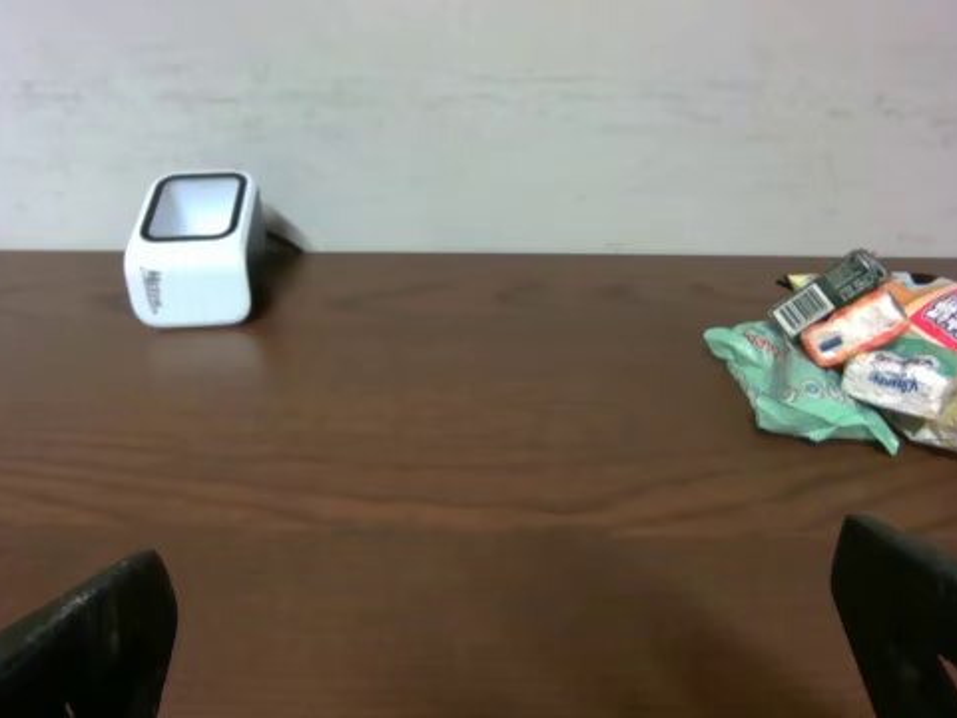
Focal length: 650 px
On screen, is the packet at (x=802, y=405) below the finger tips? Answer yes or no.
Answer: No
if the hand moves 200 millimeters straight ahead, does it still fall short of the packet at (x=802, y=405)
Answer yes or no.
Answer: Yes
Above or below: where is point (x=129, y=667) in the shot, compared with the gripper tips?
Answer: Below
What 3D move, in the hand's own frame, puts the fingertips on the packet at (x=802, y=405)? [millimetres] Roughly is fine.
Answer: Right by 178 millimeters; down by 106 millimeters; forward by 250 millimeters
